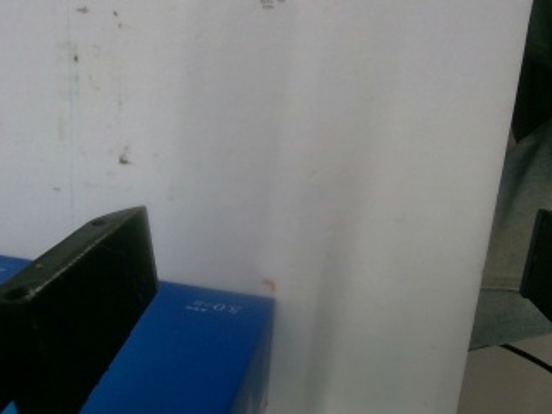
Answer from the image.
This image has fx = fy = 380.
- the spot at pixel (x=282, y=261) camera depth (centimeters): 27
- nearer of the blue box near (x=183, y=363) and the spot at pixel (x=73, y=54): blue box near (x=183, y=363)
- the spot at pixel (x=314, y=363) vs the spot at pixel (x=480, y=188) farther: spot at pixel (x=314, y=363)
- distance from the blue box near (x=183, y=363) to the spot at pixel (x=73, y=54) (centimeters): 22
- the spot at pixel (x=266, y=368) z distance from camera (centimeters): 27
